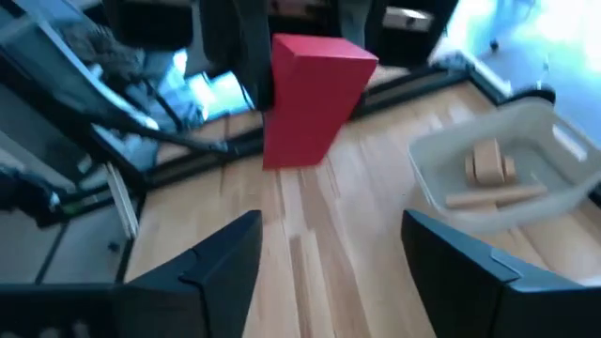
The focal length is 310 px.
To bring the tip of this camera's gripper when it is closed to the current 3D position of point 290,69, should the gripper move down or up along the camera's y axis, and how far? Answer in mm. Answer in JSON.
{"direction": "up", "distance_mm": 51}

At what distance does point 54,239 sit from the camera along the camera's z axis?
6.596 ft

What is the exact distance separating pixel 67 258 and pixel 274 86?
7.666ft

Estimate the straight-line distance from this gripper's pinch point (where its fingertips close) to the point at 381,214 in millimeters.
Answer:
377

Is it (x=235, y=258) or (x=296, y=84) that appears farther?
(x=296, y=84)

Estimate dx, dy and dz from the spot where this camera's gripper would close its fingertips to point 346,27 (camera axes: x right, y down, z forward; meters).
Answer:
(0.007, -0.081, 0.024)

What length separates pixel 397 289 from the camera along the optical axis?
0.391m

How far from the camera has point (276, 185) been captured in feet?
1.891

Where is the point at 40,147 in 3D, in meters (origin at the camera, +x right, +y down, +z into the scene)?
(-1.096, -0.092, 1.241)

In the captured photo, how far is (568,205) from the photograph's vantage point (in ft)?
1.225

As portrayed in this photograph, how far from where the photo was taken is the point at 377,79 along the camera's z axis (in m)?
0.671

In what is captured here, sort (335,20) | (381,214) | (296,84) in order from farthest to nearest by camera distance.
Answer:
(381,214)
(335,20)
(296,84)

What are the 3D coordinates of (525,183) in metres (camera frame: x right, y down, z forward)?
(0.307, 0.019, 0.423)

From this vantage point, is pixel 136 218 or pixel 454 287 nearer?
pixel 454 287

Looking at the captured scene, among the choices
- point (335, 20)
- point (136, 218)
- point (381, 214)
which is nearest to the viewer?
point (335, 20)

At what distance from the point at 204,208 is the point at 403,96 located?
0.453 metres

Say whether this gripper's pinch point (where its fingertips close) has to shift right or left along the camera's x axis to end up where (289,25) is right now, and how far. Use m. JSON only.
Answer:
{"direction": "left", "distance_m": 0.019}

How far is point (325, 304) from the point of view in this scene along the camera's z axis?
1.333 feet

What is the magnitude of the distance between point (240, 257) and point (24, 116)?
1.563 meters

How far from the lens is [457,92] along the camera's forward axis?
1.918 ft

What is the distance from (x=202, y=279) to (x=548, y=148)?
51.2cm

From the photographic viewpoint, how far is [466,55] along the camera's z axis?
2.005ft

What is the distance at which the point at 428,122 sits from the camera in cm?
55.9

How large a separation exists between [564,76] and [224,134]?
6.126 ft

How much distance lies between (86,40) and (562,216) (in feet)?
7.063

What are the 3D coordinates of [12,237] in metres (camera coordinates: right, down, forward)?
(-2.121, 0.482, 2.175)
